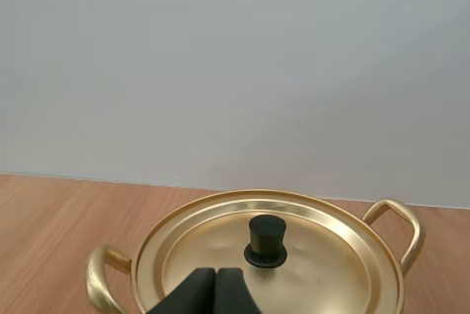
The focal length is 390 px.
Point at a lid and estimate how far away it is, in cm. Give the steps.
Pixel: (324, 278)
Opposite edges: (151, 231), (400, 307)
Size in the image = sqrt((400 - 151)^2 + (307 - 231)^2) = 260 px
Real size ≈ 15.5 cm
Distance from the camera = focal length * real size / size in the image = 390 * 15.5 / 260 = 23.2 cm
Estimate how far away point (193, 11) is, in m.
0.35
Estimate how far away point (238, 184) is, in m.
0.44
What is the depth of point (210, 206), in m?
0.28
